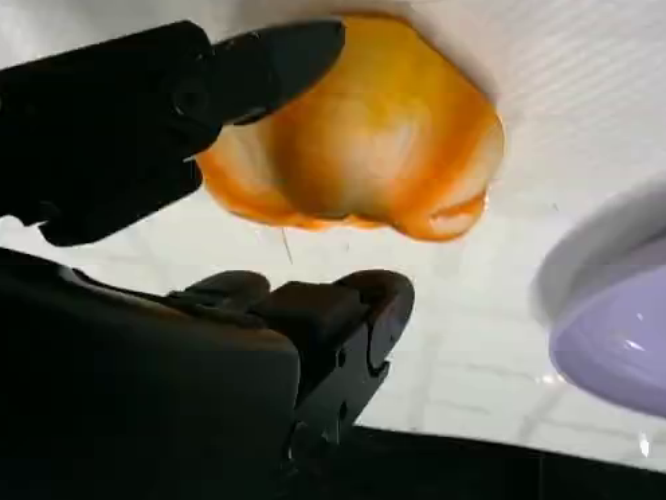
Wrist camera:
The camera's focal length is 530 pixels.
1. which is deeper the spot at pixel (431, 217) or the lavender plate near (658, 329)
the lavender plate near (658, 329)
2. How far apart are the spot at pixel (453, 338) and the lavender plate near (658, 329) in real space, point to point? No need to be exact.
around 10 centimetres
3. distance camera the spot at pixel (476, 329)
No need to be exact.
around 30 centimetres
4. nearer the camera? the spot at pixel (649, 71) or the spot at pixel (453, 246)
the spot at pixel (649, 71)
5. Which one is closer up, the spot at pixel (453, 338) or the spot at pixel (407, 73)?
the spot at pixel (407, 73)
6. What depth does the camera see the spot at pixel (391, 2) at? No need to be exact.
around 15 centimetres
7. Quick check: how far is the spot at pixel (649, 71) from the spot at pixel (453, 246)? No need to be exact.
around 11 centimetres
